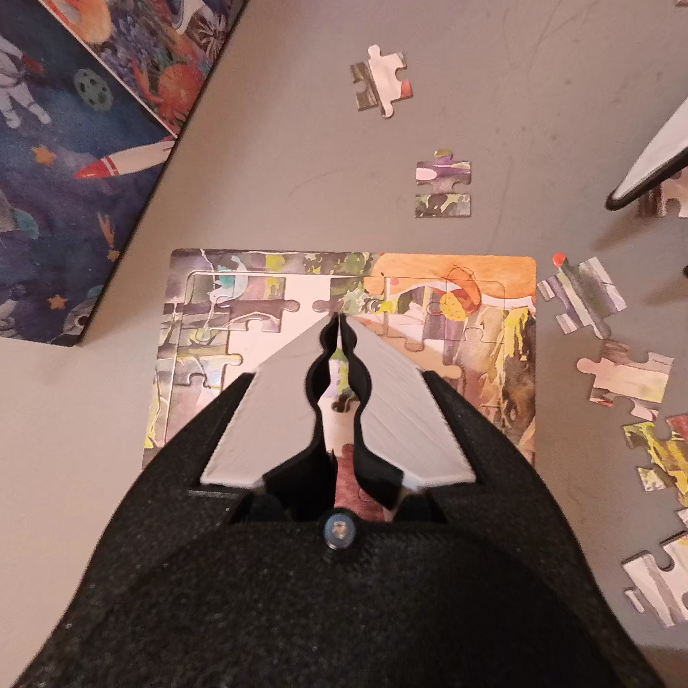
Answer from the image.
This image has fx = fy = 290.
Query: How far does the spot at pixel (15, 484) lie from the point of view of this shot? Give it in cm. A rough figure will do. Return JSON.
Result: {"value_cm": 18}
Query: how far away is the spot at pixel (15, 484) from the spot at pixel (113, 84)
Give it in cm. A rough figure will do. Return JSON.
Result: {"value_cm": 24}
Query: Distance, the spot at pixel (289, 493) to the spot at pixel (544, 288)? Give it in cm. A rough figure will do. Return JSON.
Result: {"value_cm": 16}
